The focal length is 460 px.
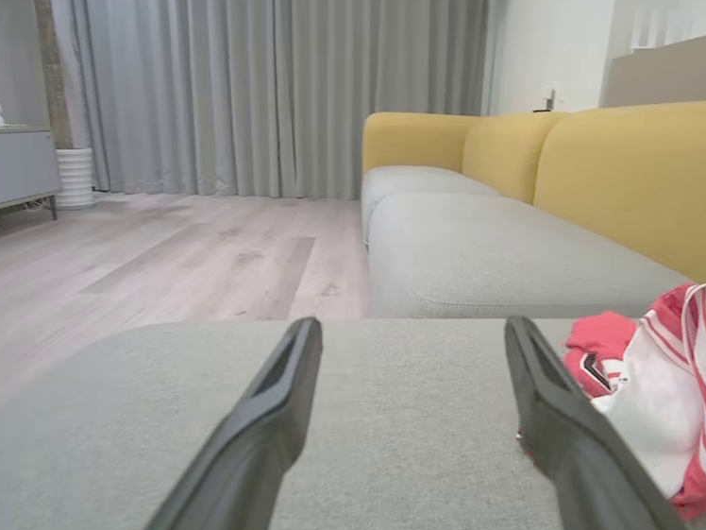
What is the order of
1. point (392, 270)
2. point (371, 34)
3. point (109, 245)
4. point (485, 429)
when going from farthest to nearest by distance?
point (371, 34)
point (109, 245)
point (392, 270)
point (485, 429)

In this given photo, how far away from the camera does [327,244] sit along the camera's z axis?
2.413m

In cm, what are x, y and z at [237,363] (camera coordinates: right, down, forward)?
(-10.0, 8.7, 41.4)

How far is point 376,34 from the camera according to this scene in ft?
11.790

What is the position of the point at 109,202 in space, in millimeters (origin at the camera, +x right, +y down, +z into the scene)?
(-1686, -427, 3449)

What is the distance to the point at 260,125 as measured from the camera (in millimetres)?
3770

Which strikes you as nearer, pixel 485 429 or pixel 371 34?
pixel 485 429

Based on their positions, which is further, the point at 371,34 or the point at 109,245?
the point at 371,34

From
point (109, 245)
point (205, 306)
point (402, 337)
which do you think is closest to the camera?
point (402, 337)

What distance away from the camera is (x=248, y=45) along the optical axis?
11.885 feet

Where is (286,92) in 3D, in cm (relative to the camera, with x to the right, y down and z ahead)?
(-49.6, -132.0, 370.7)

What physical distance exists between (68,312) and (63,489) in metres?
1.450

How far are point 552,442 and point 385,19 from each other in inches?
156.35

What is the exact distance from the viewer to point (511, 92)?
295.4 cm

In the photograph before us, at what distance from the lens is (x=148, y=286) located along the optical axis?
5.783ft

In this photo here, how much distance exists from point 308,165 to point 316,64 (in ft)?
2.471

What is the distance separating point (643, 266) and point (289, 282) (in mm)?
1298

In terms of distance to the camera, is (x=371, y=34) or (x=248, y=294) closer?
(x=248, y=294)

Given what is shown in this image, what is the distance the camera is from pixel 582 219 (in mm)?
1303

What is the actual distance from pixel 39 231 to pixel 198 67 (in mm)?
1767

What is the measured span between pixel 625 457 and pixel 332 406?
293mm

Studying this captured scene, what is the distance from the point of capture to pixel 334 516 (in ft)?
0.797

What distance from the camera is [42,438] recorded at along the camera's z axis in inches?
12.85
